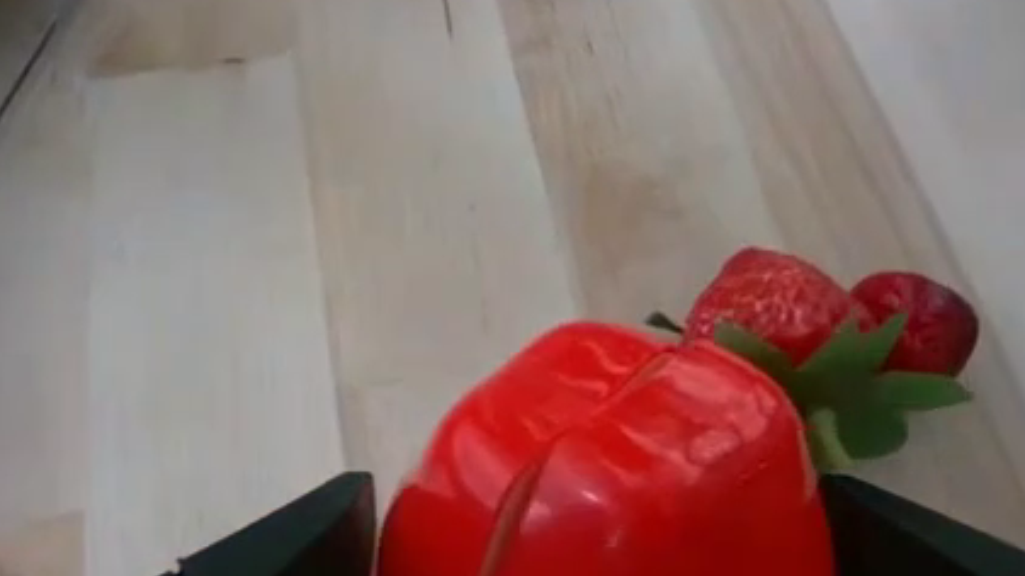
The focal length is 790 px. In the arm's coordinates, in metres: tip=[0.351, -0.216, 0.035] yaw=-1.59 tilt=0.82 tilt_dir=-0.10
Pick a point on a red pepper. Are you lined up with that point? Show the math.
Red pepper: pixel (608, 562)
Where the gripper would land if it went straight down: (599, 506)
Error right in the image: about -0.004 m
Error up in the image: about -0.014 m
Image right, in the arm's axes = (cos(yaw), sin(yaw)) = (cos(-1.59), sin(-1.59)) = (-0.019, -1.000)
Image up, in the arm's axes = (-sin(yaw), cos(yaw)) = (1.000, -0.019)
Move = error right * image right + error up * image up = -0.004 * (-0.019, -1.000) + (-0.014) * (1.000, -0.019) = (-0.014, 0.004) m
New position = tip + move = (0.351, -0.216) + (-0.014, 0.004) = (0.337, -0.212) m
Length of the move = sqrt((-0.014)^2 + 0.004^2) = 0.015 m
Lined up (within 0.02 m)? 0.015 < 0.02, so yes
